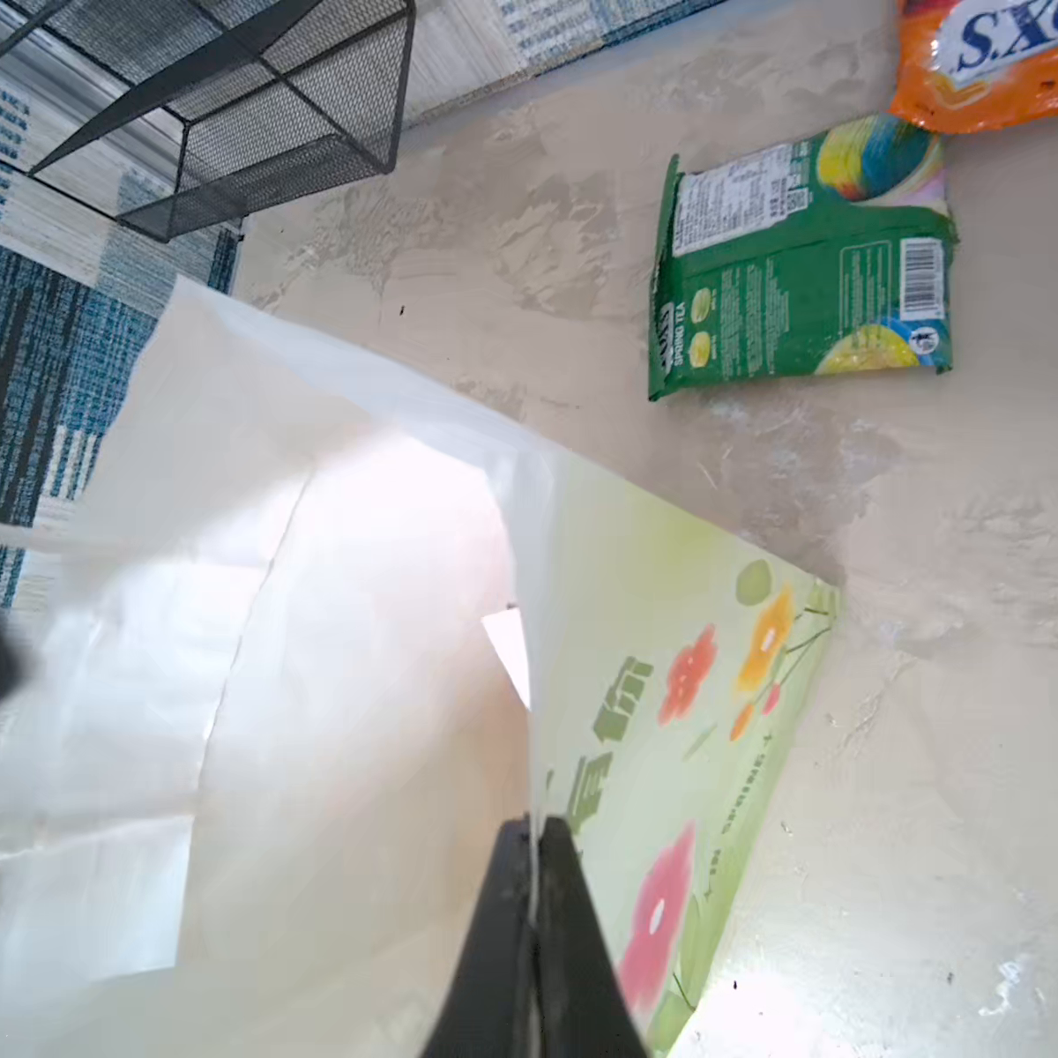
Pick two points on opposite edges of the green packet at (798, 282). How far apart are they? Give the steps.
Physical span ≈ 12.1 cm
Edge pixels: (785, 144), (808, 374)
Apparent span = √((808 − 785)² + (374 − 144)²) = 231 px
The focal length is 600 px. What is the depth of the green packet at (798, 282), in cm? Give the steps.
Depth = focal length × physical span / apparent span = 600 × 12.1 / 231 = 31.4 cm
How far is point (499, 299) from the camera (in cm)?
44.9
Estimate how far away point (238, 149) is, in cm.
59.2
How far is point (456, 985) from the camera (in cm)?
6.4
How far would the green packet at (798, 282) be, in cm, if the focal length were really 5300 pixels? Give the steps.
Depth = focal length × physical span / apparent span = 5300 × 12.1 / 231 = 277.6 cm
